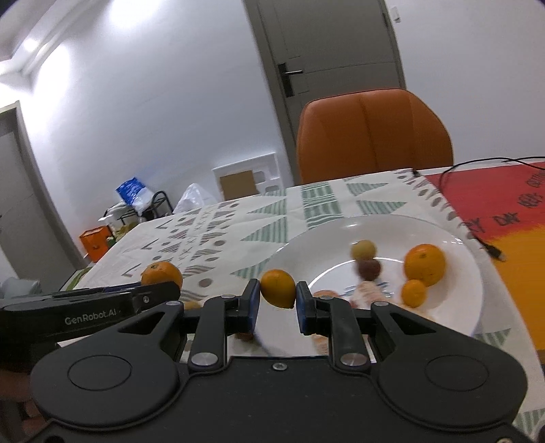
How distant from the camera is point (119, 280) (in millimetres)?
368

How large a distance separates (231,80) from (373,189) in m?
1.432

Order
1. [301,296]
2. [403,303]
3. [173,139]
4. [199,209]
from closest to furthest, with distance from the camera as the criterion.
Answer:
[301,296] → [403,303] → [199,209] → [173,139]

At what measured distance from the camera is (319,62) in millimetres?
1347

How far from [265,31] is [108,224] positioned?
1.947 metres

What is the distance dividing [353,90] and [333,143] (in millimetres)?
1022

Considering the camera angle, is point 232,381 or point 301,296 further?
point 301,296

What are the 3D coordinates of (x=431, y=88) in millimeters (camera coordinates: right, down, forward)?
(807, -726, 1032)

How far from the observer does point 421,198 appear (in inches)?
13.42

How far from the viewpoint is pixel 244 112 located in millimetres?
1549

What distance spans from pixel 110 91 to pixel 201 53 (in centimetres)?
82.4

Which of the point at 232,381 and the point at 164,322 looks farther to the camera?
the point at 164,322

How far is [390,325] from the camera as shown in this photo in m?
0.071

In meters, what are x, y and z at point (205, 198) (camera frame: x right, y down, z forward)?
(-0.510, -0.178, 1.688)

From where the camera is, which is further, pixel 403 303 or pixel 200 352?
pixel 403 303

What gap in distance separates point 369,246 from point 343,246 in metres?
0.034

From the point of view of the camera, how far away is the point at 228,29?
1.258 m

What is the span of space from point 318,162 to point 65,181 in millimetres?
2604

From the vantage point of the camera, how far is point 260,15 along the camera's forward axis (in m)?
1.204

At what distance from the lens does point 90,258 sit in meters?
2.227

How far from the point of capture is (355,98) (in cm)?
69.3

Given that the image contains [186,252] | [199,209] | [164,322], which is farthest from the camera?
[199,209]

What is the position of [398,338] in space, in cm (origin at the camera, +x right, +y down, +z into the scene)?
(3.4, 3.3, 6.2)
